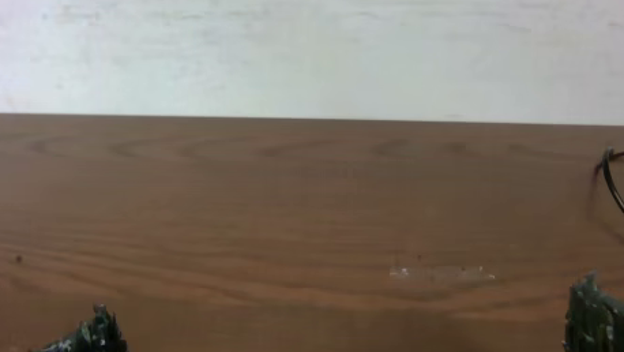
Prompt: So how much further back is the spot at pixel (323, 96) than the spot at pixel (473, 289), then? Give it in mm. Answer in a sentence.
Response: Behind the spot at pixel (473, 289), at a greater camera distance, sits the spot at pixel (323, 96), by 272 millimetres.

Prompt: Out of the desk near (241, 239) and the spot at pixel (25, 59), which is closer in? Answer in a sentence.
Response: From the camera's viewpoint, the closer of the desk near (241, 239) and the spot at pixel (25, 59) is the desk near (241, 239).

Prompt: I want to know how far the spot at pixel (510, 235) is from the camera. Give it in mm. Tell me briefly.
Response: The spot at pixel (510, 235) sits 388 millimetres from the camera.

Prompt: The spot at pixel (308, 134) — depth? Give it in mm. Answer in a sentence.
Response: Relative to the camera, the spot at pixel (308, 134) sits at a depth of 582 millimetres.

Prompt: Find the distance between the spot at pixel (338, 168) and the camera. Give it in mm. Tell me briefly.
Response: The depth of the spot at pixel (338, 168) is 503 millimetres.

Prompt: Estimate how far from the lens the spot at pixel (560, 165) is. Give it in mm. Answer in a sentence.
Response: Along the camera's viewing axis, the spot at pixel (560, 165) is 491 millimetres out.

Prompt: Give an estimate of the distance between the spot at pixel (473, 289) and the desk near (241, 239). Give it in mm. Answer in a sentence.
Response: In the real scene, the spot at pixel (473, 289) and the desk near (241, 239) are separated by 200 millimetres, point to point.

